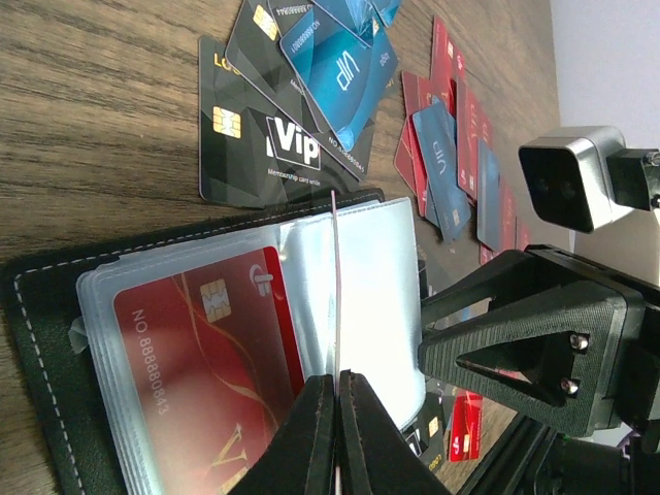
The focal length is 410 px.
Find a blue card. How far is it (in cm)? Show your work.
Pixel: (434, 126)
Edge pixels: (430, 106), (458, 235)
Span in pixels = √((458 − 430)² + (235 − 106)²) = 132 px
Actual span ≈ 8.7 cm
Distance from the camera = focal length × actual span ÷ span in pixels = 410 × 8.7 ÷ 132 = 27.0 cm
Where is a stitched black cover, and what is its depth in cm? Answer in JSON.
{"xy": [39, 299], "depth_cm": 8.7}
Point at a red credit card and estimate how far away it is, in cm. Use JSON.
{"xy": [207, 330], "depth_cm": 11.1}
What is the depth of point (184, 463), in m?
0.10
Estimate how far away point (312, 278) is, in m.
0.15
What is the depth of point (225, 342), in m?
0.12
